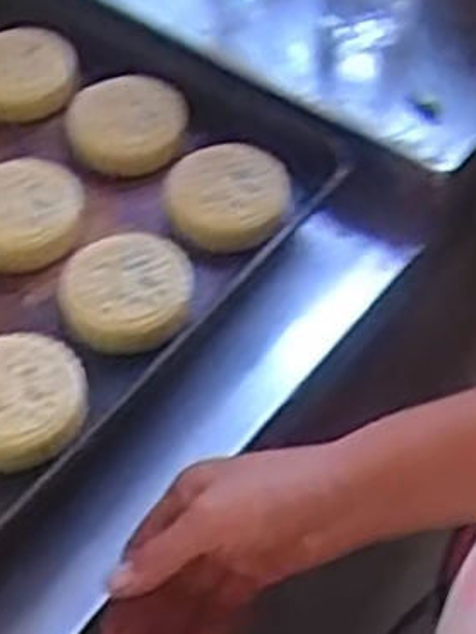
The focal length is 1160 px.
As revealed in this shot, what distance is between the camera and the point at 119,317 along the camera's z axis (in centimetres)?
64.9

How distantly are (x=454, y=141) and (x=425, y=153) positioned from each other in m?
0.022

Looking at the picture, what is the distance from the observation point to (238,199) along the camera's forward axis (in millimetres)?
711

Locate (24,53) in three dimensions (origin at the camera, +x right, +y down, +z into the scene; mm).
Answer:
(-147, -181, 798)

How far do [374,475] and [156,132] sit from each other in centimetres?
30.7

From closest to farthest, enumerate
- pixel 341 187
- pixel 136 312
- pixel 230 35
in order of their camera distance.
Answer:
1. pixel 136 312
2. pixel 341 187
3. pixel 230 35

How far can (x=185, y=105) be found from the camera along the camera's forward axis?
77.1 centimetres

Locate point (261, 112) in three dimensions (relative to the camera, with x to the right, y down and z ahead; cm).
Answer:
(1.5, -13.7, 77.0)

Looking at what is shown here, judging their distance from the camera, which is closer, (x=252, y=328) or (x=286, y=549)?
(x=286, y=549)

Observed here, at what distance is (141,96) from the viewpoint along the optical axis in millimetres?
774

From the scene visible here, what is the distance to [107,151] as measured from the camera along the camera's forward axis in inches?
29.57

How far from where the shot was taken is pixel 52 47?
801 millimetres

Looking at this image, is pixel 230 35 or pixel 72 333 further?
pixel 230 35

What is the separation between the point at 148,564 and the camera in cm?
57.2

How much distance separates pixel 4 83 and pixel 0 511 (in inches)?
13.11

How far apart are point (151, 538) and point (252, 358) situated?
0.616 feet

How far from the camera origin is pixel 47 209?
703 millimetres

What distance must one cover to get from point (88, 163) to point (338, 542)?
311 millimetres

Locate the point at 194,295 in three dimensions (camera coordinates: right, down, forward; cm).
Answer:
(-2.5, -1.3, 66.9)

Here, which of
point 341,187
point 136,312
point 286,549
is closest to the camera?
point 286,549

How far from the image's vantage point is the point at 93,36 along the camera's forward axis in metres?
0.812

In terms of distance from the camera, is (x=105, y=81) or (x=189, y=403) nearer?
(x=189, y=403)

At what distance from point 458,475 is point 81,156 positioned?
0.335 meters
